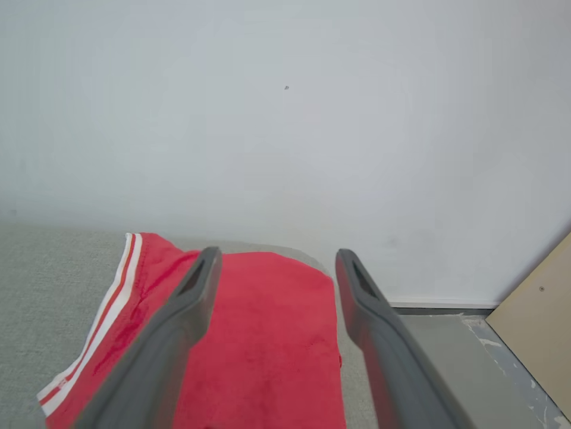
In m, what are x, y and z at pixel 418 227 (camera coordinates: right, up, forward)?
(0.302, -0.029, 0.671)

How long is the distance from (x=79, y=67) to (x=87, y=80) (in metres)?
0.016

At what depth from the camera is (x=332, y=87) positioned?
441mm

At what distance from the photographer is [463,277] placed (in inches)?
32.79

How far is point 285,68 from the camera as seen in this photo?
0.411 meters

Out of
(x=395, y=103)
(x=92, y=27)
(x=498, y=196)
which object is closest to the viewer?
(x=92, y=27)

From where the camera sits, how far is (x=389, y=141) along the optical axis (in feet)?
1.696

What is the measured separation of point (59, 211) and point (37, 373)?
358 mm

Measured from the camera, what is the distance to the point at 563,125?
55.9cm

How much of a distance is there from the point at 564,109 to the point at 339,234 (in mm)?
485

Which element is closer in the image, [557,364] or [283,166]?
[283,166]

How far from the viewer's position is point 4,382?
0.667 ft

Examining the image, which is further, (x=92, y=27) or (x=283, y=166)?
(x=283, y=166)

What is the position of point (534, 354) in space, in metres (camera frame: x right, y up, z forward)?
(0.766, -0.430, 0.882)

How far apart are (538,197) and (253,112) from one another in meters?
0.690

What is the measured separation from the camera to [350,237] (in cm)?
64.9

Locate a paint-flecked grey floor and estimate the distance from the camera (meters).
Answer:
[436,339], 0.889 meters

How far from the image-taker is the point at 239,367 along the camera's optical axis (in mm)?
229
